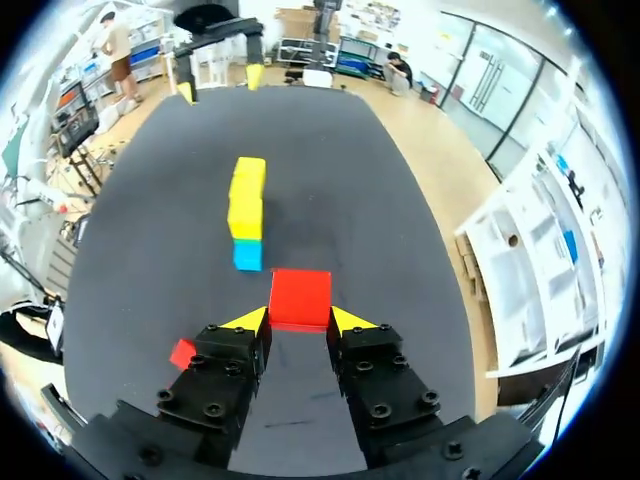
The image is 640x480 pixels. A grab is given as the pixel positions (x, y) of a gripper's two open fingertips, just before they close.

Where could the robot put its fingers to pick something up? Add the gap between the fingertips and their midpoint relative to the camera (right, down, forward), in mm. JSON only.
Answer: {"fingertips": [[226, 204], [272, 204]], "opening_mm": 55, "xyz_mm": [-66, -33, 238]}

